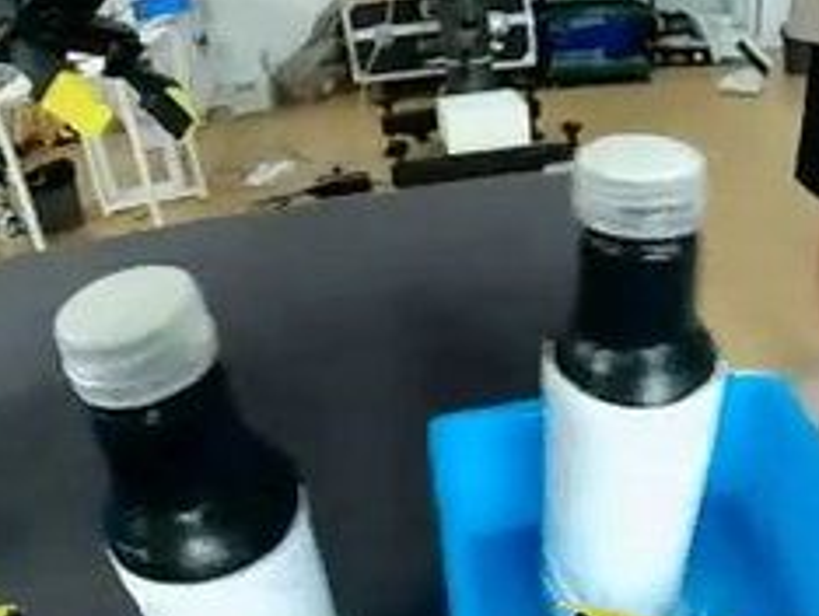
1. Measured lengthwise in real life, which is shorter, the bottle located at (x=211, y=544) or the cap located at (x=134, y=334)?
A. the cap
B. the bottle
A. the cap
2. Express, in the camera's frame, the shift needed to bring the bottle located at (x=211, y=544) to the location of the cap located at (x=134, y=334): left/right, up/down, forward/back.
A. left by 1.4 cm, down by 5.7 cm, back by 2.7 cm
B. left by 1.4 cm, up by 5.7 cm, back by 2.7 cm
B. left by 1.4 cm, up by 5.7 cm, back by 2.7 cm
